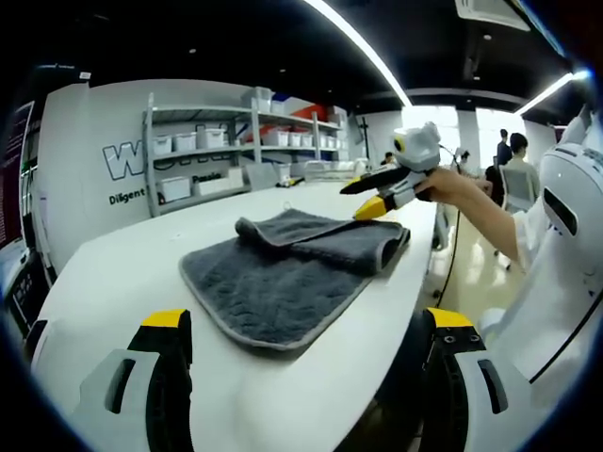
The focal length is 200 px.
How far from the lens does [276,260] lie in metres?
0.312

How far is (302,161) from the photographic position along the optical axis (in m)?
4.330

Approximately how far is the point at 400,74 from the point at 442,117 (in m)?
1.826

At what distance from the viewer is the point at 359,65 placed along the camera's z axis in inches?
115.58

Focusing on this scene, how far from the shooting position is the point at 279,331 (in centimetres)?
16.4

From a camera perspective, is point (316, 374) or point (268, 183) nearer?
point (316, 374)

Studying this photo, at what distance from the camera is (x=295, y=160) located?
4.230m

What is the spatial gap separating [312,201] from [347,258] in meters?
0.563

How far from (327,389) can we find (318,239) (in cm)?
25.3

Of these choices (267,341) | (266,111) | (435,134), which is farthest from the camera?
(266,111)

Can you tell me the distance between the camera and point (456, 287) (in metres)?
1.217

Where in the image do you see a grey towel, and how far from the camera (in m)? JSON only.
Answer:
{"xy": [273, 273], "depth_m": 0.275}

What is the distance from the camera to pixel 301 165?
144.25 inches

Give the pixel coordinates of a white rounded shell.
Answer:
(575, 188)

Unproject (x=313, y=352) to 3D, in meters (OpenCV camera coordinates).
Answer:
(0.007, 0.110, 0.147)

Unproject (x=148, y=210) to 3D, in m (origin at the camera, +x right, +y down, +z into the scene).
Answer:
(-2.060, -0.191, 2.026)

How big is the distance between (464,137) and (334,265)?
6137 millimetres

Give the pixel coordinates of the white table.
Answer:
(113, 264)

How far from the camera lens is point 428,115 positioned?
13.815 ft

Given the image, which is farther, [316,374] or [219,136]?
[219,136]
